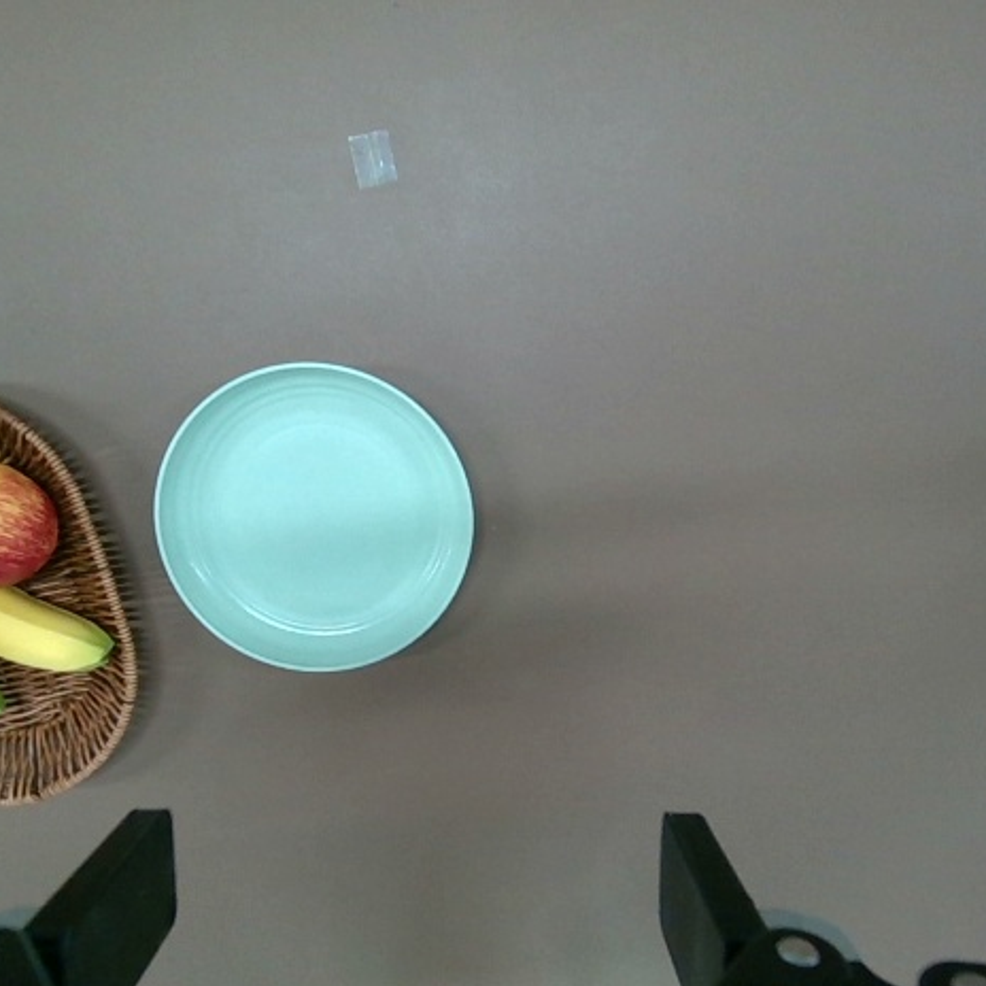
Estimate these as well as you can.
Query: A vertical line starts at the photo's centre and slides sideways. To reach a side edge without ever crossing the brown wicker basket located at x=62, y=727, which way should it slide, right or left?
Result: right
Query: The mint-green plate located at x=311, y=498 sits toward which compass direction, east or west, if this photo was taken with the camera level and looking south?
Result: east
